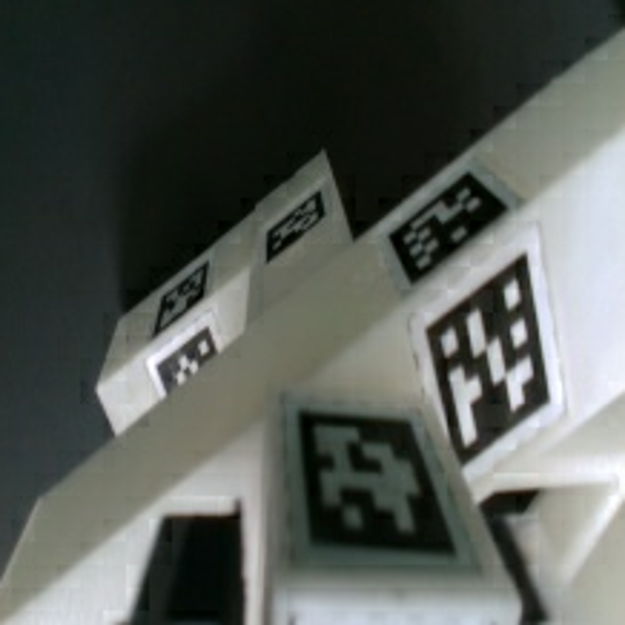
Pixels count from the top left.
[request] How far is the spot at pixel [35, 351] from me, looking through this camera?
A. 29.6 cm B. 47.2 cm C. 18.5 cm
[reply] C.
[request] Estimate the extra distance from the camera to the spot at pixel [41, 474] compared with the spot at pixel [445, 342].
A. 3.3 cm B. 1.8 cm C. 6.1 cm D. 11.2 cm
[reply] D.
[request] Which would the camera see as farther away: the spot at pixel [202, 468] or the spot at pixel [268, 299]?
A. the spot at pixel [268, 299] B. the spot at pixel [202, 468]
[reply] A.
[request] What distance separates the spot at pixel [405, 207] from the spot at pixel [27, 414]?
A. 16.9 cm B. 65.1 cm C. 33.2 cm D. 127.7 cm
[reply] A.
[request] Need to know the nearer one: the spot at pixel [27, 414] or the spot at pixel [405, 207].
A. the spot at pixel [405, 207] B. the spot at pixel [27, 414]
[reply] A.
